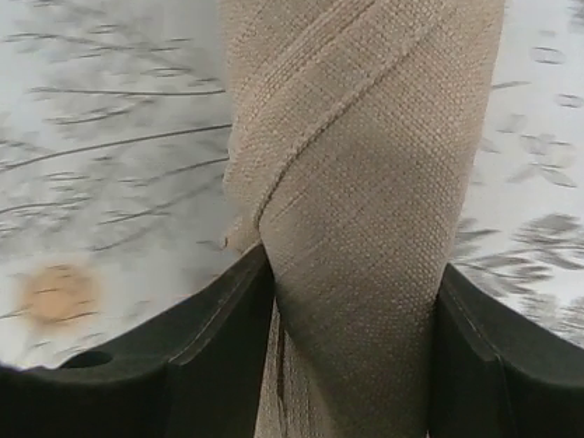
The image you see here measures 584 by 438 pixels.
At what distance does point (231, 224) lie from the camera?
0.503 feet

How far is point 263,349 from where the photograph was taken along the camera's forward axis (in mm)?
131

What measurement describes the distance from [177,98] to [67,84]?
0.027 meters

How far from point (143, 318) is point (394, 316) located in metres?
0.085

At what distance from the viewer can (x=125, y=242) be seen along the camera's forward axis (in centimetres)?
15.9

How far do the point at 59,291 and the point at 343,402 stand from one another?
89 millimetres

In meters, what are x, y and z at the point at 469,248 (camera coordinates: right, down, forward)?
(0.054, 0.009, 0.163)

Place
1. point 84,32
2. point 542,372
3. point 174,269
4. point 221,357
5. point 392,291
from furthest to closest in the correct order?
point 174,269, point 84,32, point 392,291, point 221,357, point 542,372

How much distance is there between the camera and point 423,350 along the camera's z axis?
4.63 inches

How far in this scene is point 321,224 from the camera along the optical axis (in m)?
0.108

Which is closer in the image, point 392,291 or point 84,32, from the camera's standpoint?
point 392,291

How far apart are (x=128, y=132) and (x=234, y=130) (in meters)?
0.047

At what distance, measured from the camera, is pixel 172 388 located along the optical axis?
0.068 meters

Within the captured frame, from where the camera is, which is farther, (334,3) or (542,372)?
(334,3)

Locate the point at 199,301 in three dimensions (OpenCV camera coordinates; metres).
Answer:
(-0.017, 0.015, 0.104)

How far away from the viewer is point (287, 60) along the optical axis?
3.88 inches

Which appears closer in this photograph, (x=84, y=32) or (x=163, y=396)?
(x=163, y=396)

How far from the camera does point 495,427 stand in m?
0.065

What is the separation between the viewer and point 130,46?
0.454 feet

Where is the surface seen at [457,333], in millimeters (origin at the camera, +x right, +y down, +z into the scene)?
(27, 19, 88)

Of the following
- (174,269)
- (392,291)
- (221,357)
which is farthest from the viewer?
(174,269)

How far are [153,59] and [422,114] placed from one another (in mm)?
75

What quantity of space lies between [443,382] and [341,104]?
0.054 metres
